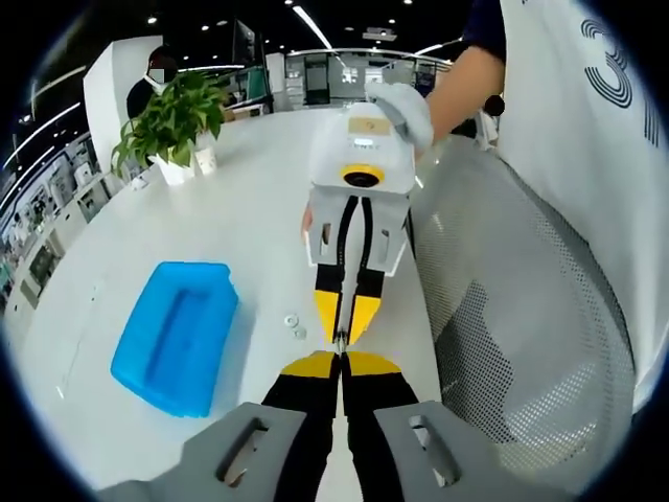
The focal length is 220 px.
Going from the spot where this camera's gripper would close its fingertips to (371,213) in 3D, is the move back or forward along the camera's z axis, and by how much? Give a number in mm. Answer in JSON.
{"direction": "forward", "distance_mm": 63}

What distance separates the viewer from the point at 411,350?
20.0 cm

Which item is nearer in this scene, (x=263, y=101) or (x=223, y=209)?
(x=223, y=209)

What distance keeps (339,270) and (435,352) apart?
0.15 meters

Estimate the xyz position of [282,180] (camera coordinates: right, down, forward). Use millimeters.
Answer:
(-128, -166, 480)

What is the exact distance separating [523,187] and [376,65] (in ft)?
19.13

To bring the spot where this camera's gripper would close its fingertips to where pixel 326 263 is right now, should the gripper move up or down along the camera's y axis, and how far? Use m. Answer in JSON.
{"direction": "up", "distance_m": 0.050}

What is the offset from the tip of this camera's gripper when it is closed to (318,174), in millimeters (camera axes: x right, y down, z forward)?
(-17, -110, 24)

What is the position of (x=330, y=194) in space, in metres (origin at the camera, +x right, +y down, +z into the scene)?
(-0.006, -0.047, 0.175)

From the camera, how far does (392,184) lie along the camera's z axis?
0.460 feet

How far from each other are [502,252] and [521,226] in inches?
1.50

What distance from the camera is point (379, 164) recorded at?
0.12m

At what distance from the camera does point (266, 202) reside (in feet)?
1.35

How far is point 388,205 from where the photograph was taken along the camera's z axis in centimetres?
17.5

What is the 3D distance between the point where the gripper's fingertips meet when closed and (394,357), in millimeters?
106

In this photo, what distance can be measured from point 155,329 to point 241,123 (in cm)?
149.5

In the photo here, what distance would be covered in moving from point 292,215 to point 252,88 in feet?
5.18

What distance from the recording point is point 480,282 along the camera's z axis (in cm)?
21.7

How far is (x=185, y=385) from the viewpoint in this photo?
123mm

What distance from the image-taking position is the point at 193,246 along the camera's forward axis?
0.32m

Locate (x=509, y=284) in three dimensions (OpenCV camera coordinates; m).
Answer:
(0.180, 0.034, 0.180)

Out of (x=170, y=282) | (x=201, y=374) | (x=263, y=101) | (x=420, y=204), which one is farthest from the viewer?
(x=263, y=101)

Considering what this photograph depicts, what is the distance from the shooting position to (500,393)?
136mm

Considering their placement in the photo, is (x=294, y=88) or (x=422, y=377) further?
(x=294, y=88)

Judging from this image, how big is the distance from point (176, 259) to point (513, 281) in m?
0.47

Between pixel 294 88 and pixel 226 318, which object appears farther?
pixel 294 88

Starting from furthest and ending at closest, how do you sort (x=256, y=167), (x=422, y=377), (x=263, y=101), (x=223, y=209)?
(x=263, y=101) > (x=256, y=167) > (x=223, y=209) > (x=422, y=377)
